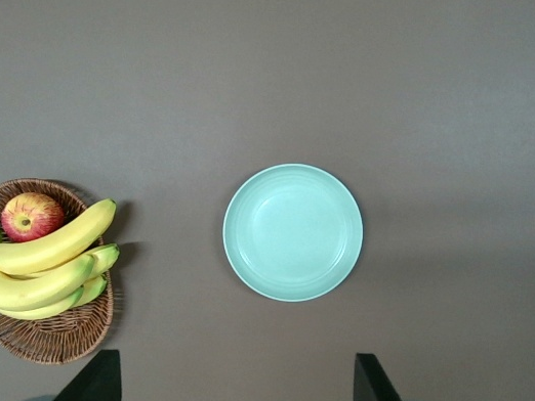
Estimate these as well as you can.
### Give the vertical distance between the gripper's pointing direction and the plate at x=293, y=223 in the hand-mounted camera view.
Up: 1.1 inches

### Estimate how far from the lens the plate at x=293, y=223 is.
22.9 inches

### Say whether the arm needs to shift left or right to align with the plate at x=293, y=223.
Right

